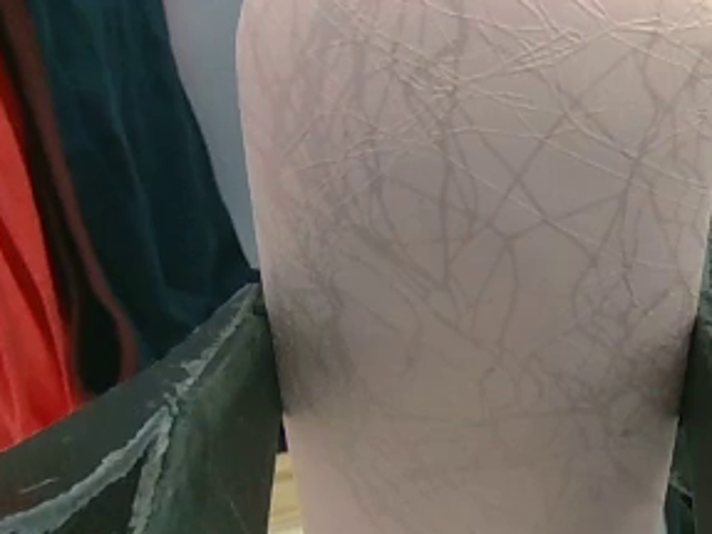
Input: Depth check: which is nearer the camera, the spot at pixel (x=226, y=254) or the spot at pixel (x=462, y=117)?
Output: The spot at pixel (x=462, y=117)
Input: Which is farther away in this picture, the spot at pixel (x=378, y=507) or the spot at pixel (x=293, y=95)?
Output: The spot at pixel (x=378, y=507)
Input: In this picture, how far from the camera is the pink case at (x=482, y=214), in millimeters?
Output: About 112 mm
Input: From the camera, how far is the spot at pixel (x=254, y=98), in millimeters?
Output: About 116 mm
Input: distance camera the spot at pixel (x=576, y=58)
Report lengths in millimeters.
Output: About 102 mm
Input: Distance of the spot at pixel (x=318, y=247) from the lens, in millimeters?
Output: About 120 mm
